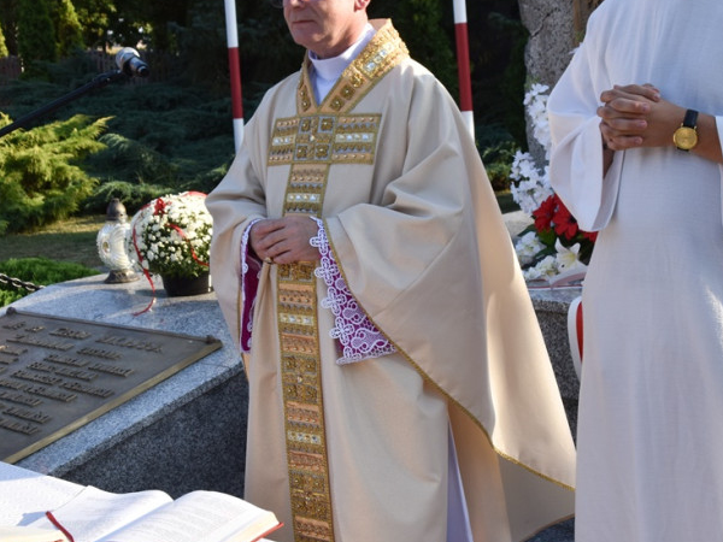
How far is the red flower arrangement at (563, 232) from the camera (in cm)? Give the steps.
Edges: (536, 208), (589, 262)
True size: about 27.5 cm
Size in pixels = sqrt((589 - 536)^2 + (262 - 208)^2) = 76 px
Focal length: about 1140 px
Distance = focal length * true size / size in pixels = 1140 * 27.5 / 76 = 412.5 cm
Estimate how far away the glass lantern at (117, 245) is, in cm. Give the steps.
Edges: (111, 199), (125, 283)
True size: about 38.8 cm
Size in pixels = sqrt((125 - 111)^2 + (283 - 199)^2) = 85 px
Distance = focal length * true size / size in pixels = 1140 * 38.8 / 85 = 520.4 cm
